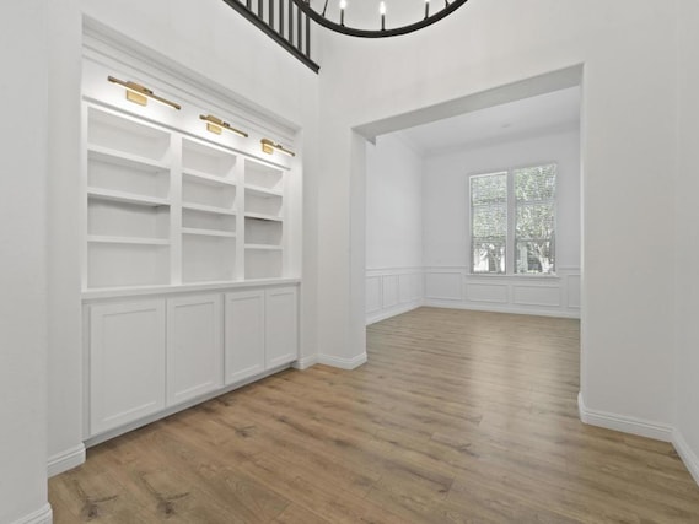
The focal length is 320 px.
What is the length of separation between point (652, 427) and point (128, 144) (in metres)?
4.00

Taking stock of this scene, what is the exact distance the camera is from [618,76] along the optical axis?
7.25ft

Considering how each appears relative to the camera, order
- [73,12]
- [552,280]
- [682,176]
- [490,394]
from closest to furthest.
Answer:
[73,12]
[682,176]
[490,394]
[552,280]

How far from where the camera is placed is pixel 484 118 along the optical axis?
238 inches

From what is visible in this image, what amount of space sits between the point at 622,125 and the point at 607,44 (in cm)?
57

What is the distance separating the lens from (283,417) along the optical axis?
7.49ft

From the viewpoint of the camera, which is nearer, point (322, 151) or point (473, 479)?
point (473, 479)

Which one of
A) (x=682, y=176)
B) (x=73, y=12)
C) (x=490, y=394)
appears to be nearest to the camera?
(x=73, y=12)

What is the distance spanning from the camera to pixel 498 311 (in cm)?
716

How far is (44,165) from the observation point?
50.6 inches

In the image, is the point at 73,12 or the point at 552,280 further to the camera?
the point at 552,280

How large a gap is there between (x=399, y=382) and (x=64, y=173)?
115 inches

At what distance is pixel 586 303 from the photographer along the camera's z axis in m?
2.33

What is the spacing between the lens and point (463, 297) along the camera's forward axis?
7.58m

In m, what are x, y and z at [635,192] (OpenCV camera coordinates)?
(1.85, -0.45, 2.17)

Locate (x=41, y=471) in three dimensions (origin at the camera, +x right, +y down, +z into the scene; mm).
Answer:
(-1301, 886, 1264)

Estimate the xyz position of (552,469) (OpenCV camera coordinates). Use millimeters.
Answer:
(1087, 1122, 1773)

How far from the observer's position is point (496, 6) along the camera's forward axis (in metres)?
2.56

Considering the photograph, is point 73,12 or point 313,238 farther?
point 313,238

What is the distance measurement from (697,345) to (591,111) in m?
1.58

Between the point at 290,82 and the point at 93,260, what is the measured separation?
2417 millimetres

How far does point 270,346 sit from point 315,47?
10.8 feet

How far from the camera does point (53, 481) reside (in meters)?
1.55
